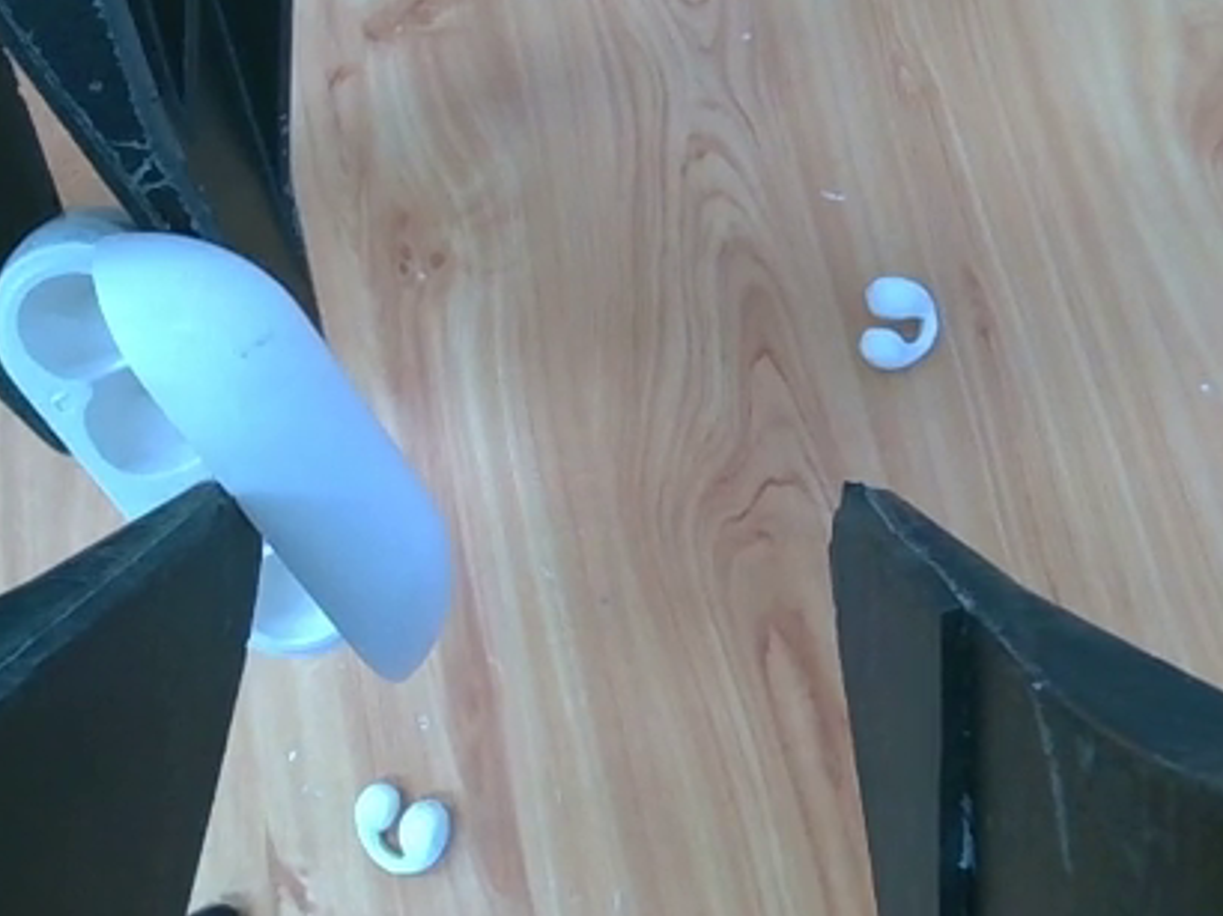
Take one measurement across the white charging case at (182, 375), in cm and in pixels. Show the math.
Actual size ≈ 6.7 cm
Edges: (52, 224), (423, 657)
Size in the image = √((423 - 52)² + (657 - 224)²) = 570 px
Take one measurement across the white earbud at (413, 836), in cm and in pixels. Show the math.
Actual size ≈ 2.8 cm
Edges: (357, 816), (447, 848)
Size in the image = √((447 - 357)² + (848 - 816)²) = 96 px
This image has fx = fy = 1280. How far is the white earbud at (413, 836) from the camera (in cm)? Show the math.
Distance from the camera = focal length · actual size / size in the image = 1280 · 2.8 / 96 = 37.3 cm
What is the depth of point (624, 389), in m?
0.402
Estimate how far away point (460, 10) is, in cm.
44.6
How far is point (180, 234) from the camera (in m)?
0.147
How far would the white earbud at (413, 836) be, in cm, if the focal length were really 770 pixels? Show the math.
Distance from the camera = focal length · actual size / size in the image = 770 · 2.8 / 96 = 22.5 cm
